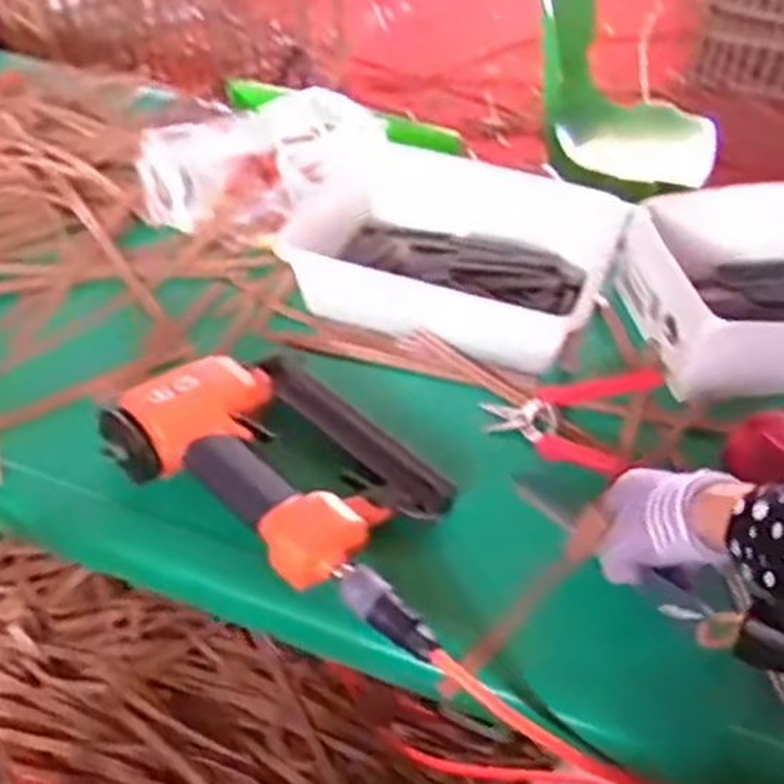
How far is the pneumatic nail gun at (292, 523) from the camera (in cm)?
64.4
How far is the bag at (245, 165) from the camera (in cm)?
88.5
